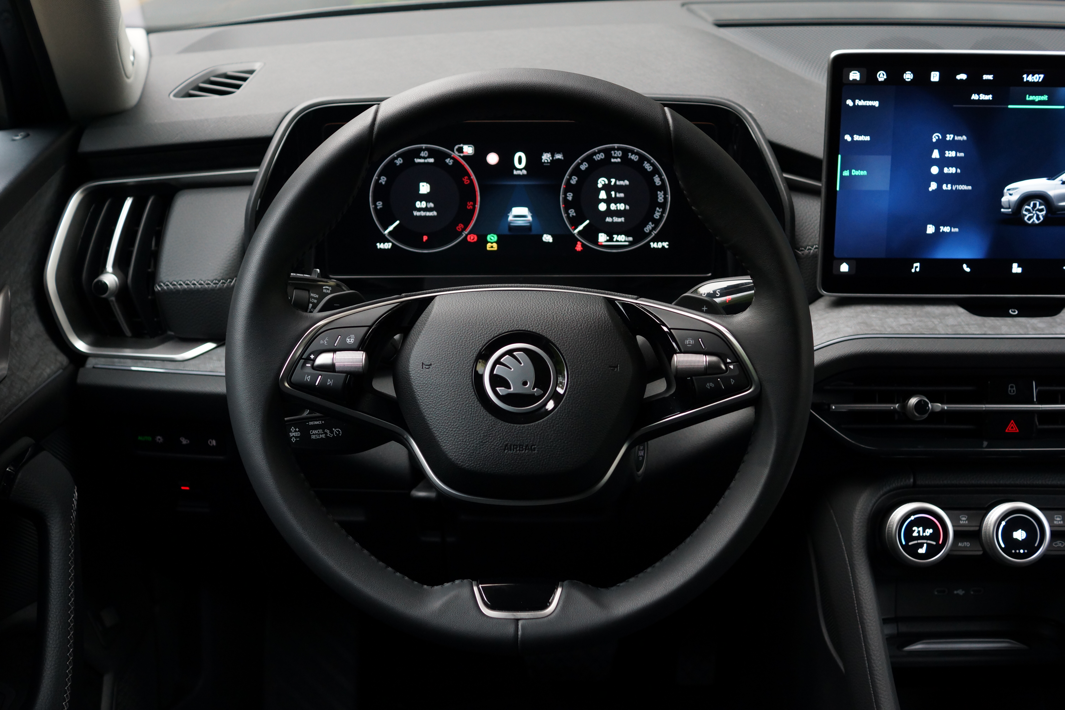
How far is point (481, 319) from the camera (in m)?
0.948
